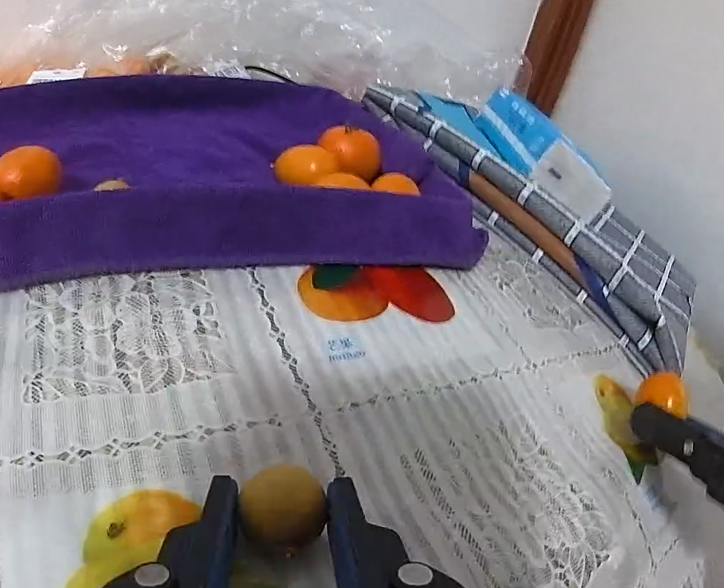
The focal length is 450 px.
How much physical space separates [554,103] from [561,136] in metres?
0.36

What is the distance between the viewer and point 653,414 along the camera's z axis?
17.7 cm

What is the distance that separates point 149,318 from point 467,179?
0.25 m

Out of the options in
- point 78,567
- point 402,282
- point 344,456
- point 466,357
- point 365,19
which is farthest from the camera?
point 365,19

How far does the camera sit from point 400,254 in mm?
235

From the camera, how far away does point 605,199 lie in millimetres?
373

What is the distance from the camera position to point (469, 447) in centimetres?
16.2

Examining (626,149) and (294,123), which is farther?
(626,149)

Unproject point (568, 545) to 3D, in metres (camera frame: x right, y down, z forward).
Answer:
(0.084, 0.089, 0.138)

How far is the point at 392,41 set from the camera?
0.48m

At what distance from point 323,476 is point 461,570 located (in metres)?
0.06

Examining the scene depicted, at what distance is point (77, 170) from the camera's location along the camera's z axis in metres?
0.22

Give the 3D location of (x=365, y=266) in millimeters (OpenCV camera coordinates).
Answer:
(2, -14, 231)

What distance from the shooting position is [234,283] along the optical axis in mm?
188

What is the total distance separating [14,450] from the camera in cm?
9.8

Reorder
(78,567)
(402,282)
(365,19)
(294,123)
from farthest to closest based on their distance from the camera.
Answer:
1. (365,19)
2. (294,123)
3. (402,282)
4. (78,567)

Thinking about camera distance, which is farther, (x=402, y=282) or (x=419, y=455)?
(x=402, y=282)

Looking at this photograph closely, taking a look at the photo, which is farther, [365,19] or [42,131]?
[365,19]

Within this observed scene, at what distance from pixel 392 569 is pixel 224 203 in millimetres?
153

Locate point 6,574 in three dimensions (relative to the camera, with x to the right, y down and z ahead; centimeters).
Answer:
(-9.0, 6.9, 7.0)

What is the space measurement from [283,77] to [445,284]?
265 mm

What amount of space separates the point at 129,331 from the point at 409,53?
19.98 inches

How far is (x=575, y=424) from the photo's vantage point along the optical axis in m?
0.20
